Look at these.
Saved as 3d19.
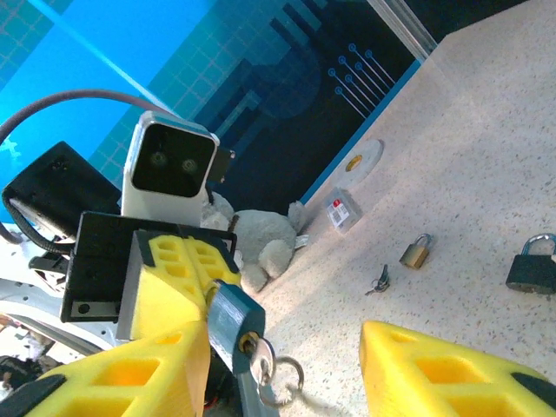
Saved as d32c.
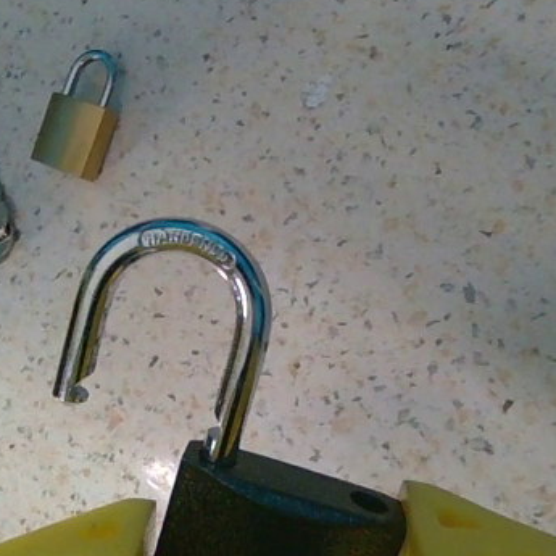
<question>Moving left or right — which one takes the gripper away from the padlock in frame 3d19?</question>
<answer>Left</answer>
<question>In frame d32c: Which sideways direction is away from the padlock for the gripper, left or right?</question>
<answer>Right</answer>
